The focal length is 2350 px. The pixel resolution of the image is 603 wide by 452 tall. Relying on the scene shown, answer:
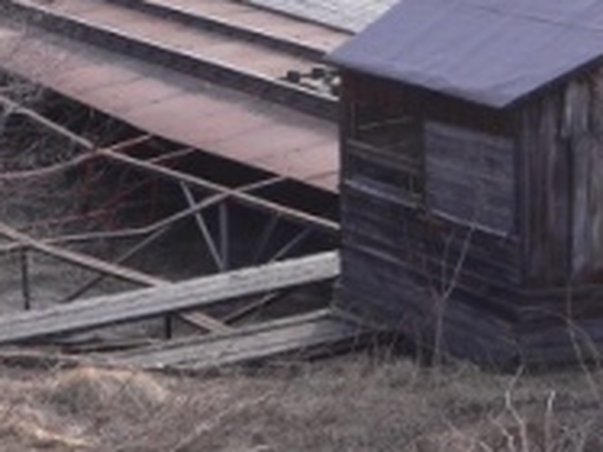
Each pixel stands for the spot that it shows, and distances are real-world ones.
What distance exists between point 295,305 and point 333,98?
3140mm

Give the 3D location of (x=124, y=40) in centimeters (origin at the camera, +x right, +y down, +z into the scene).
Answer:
(-166, -173, 2187)

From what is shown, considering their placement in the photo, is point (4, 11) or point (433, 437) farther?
point (4, 11)

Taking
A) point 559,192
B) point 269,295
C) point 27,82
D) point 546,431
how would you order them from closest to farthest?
point 546,431, point 559,192, point 269,295, point 27,82

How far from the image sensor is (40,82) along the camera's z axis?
66.6ft

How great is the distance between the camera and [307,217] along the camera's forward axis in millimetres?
16567

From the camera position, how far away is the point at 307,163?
697 inches

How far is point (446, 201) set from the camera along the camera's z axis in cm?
1384

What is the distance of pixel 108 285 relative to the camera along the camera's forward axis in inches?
709

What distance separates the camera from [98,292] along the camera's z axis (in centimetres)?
1791

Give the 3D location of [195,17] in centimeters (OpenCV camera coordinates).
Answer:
(-103, -202, 2272)

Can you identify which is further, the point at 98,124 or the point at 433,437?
the point at 98,124

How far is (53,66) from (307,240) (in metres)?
4.12

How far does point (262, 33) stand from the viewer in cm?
2193

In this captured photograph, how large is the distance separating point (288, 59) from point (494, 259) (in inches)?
310

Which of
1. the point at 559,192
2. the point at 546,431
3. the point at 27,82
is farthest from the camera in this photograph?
the point at 27,82

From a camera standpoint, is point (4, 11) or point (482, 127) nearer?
point (482, 127)

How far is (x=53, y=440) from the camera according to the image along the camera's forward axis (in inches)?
481

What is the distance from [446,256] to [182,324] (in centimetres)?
319

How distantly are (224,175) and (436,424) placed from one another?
21.6 ft

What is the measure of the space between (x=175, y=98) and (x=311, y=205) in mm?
3129

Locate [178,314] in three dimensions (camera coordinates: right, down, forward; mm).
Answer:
(-806, 583, 15468)

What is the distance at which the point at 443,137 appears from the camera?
13780 mm
